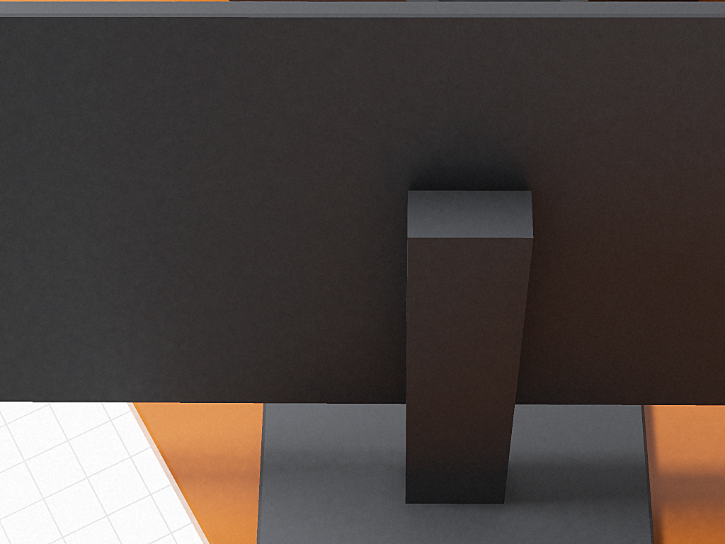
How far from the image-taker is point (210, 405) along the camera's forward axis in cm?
109.7

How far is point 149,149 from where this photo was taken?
2.674ft

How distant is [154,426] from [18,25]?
0.393 metres

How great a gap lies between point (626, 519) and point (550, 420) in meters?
0.073

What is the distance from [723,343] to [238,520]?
11.57 inches

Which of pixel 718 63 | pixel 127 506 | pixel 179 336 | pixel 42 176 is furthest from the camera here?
pixel 127 506

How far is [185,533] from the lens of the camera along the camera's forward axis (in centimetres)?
186.5

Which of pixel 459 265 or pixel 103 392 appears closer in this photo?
pixel 459 265

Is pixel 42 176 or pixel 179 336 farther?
pixel 179 336

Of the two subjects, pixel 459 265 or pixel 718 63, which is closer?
pixel 718 63

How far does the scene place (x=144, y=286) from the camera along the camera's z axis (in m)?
0.911

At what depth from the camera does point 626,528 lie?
40.96 inches

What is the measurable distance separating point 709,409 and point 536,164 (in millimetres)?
324

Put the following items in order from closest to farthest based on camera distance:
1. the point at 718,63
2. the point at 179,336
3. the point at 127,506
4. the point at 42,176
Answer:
1. the point at 718,63
2. the point at 42,176
3. the point at 179,336
4. the point at 127,506

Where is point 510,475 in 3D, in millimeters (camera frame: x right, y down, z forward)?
(84, 115, 1059)

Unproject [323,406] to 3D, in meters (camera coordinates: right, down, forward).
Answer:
(-0.022, 0.078, 1.084)

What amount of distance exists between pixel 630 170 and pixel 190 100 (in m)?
0.195

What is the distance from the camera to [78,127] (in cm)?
80.2

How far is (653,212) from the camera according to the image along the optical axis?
851 millimetres

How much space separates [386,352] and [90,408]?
1028 mm

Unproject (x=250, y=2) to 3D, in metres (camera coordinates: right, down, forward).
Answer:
(-0.044, -0.106, 0.742)

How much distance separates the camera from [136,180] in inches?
32.89

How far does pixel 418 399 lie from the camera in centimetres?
94.8
